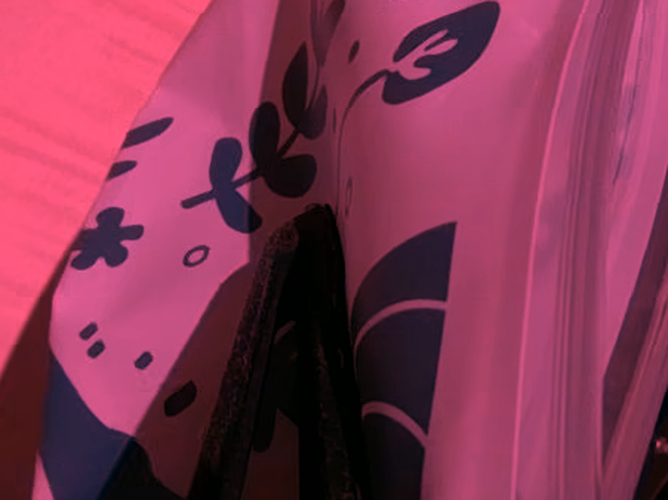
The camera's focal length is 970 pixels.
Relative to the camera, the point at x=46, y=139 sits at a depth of 26.9 cm.
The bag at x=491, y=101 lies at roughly 9.4 cm from the camera.
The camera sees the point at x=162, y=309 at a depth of 13.0 cm.
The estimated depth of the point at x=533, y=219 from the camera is 8.8 cm.
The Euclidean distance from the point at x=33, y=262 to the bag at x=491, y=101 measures 18.8 cm.
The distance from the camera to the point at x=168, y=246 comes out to 13.5 cm.
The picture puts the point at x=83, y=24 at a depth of 28.7 cm.
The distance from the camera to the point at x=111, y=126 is 28.0 cm.
